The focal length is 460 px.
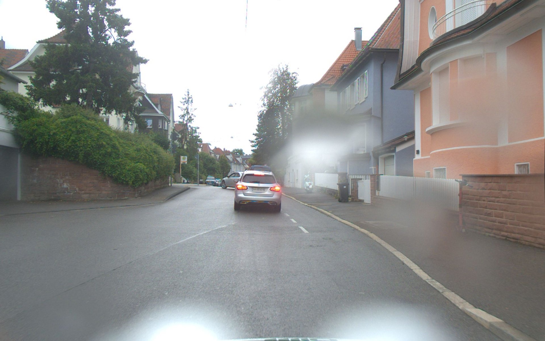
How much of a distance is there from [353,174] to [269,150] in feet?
92.7

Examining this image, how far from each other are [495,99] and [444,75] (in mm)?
2253

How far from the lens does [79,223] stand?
13.1 m

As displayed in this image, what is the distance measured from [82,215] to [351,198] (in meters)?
13.4

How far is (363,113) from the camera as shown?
26570 mm

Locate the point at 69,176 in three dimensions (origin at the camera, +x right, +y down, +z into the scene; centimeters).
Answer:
(-997, 42, 2204)

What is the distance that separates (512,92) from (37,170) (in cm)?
1999

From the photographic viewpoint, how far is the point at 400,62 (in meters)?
19.8

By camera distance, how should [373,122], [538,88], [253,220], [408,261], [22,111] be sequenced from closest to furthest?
[408,261] → [538,88] → [253,220] → [22,111] → [373,122]

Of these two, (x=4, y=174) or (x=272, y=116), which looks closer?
(x=4, y=174)

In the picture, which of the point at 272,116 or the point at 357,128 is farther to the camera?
the point at 272,116

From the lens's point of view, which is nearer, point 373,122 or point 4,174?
point 4,174

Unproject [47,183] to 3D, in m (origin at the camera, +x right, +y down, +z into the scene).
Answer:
(-11.00, 0.73, 21.99)

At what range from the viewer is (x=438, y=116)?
631 inches

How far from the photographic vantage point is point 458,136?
14.5 metres

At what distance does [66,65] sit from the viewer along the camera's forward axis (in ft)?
91.8

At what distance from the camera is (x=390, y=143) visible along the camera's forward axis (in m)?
25.1

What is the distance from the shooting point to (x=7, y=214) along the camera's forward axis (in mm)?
14863

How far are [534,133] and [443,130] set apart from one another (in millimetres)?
3312

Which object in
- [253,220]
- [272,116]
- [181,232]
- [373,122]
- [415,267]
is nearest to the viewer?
[415,267]

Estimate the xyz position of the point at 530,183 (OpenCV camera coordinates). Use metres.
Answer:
(5.08, 0.31, 9.16)

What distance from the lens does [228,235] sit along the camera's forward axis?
10.8 meters

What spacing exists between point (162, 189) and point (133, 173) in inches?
219
